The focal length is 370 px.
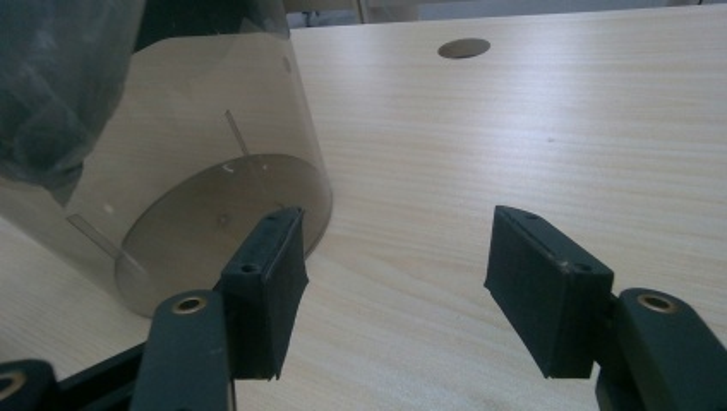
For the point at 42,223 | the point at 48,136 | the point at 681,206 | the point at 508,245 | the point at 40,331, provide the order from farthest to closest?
the point at 40,331, the point at 681,206, the point at 42,223, the point at 48,136, the point at 508,245

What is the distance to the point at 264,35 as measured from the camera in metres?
0.15

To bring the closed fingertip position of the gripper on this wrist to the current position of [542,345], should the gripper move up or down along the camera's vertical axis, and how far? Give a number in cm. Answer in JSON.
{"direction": "down", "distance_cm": 2.1}

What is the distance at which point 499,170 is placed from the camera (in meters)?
0.22

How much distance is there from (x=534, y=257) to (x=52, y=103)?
0.482ft

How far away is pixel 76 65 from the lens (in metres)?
0.12

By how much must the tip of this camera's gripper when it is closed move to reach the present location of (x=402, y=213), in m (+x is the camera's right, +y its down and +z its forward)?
(0.014, -0.005, 0.102)

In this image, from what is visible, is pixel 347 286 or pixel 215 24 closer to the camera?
pixel 215 24

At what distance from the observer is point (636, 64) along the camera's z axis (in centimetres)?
28.0

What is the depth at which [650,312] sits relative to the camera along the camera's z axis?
6.3cm

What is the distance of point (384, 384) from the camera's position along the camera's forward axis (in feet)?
0.48

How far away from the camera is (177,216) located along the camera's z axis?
15.4 cm

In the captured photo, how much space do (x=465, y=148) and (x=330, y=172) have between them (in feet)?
0.30

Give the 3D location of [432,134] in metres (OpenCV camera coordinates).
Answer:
(0.050, -0.052, 0.265)

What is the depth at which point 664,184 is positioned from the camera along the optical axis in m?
0.19

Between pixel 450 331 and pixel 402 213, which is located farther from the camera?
pixel 402 213

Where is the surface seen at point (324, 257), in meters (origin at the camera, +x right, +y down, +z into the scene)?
(-0.020, 0.027, 0.201)

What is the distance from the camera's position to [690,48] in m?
0.28

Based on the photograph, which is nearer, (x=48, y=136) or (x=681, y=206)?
(x=48, y=136)

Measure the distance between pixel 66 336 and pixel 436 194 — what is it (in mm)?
217

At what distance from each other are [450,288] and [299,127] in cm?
10.5

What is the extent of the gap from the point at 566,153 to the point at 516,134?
34 mm

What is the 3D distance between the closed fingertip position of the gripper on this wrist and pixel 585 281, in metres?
0.06

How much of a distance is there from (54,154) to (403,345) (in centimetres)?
14.7

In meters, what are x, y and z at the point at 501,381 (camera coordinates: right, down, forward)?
(0.053, 0.066, 0.140)

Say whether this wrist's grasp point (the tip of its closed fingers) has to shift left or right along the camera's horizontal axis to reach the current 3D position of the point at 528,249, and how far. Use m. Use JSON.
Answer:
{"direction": "right", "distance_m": 0.028}

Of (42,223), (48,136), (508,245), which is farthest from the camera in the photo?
(42,223)
